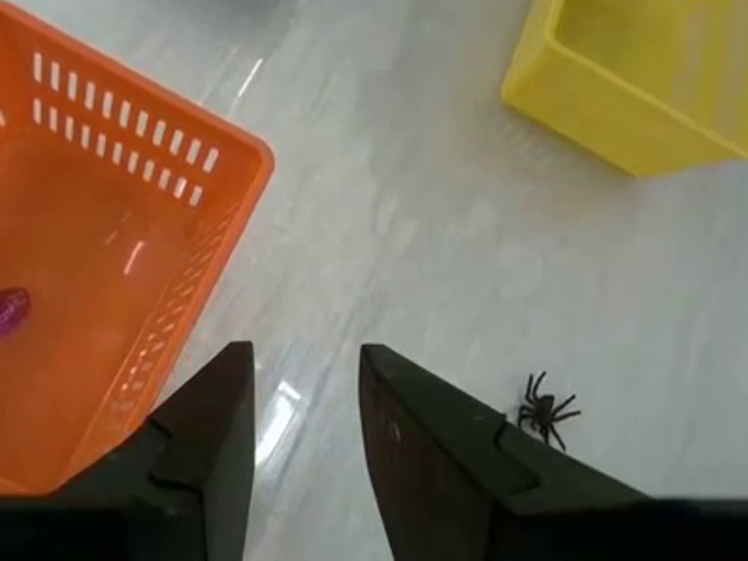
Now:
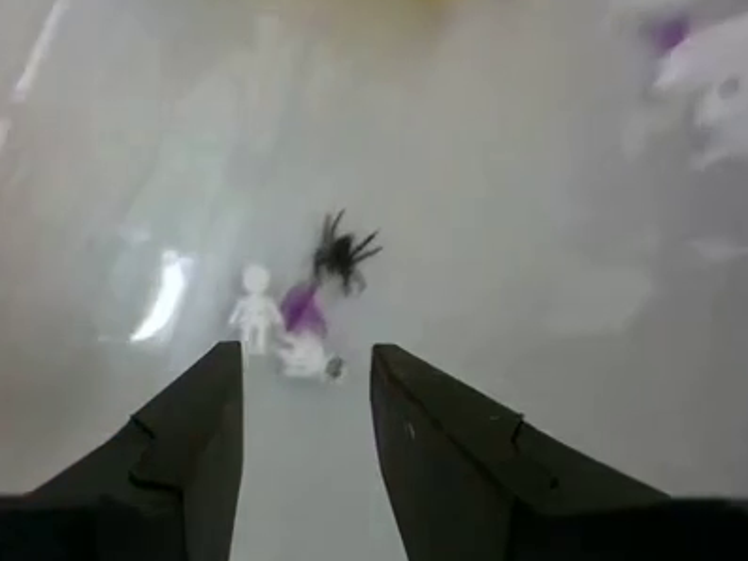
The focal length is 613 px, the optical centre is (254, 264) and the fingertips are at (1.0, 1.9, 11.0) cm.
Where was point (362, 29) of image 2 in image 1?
[564, 206]
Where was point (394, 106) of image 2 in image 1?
[592, 276]
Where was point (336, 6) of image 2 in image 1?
[541, 186]
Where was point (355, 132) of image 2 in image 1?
[555, 299]
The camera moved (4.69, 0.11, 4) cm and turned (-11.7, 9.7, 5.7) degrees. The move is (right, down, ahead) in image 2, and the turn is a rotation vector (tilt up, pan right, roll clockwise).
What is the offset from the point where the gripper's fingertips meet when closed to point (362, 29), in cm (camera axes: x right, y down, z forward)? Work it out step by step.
Same point in image 1: (564, 206)
Lens distortion: small
With the camera's turn undone = (564, 206) rotated by (11.7, -9.7, -5.7) degrees = (440, 58)
Disparity in x = 440 − 362 = 78 px
Pixels from centre = 440 − 254 = 186 px
Depth = (focal length × move right − pixels from centre × move ahead) / disparity = (613 × 4.69 − 186 × 4) / 78 = (2874.97 − 744) / 78 = 2130.97 / 78 = 27.3 cm
Right of the camera ≈ 4.9 cm
Down from the camera ≈ -10.6 cm
From the fingertips = (right, down, depth) − fingertips = (4.9, -10.6, 27.3) − (1.0, 1.9, 11.0) = (3.9, -12.5, 16.3) cm
Between the fingers? no
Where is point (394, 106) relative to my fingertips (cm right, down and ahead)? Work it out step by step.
Same point in image 1: (592, 276)
Lens distortion: small
With the camera's turn undone = (592, 276) rotated by (11.7, -9.7, -5.7) degrees = (466, 126)
Disparity in x = 466 − 394 = 72 px
Pixels from centre = 466 − 254 = 212 px
Depth = (focal length × move right − pixels from centre × move ahead) / disparity = (613 × 4.69 − 212 × 4) / 72 = (2874.97 − 848) / 72 = 2026.97 / 72 = 28.2 cm
Right of the camera = (x − centre x) × depth / focal length = (394 − 254) × 28.2 / 613 = 6.4 cm
Down from the camera = (y − centre y) × depth / focal length = (106 − 264) × 28.2 / 613 = -7.3 cm
From the fingertips = (right, down, depth) − fingertips = (6.4, -7.3, 28.2) − (1.0, 1.9, 11.0) = (5.4, -9.2, 17.2) cm
Between the fingers? no
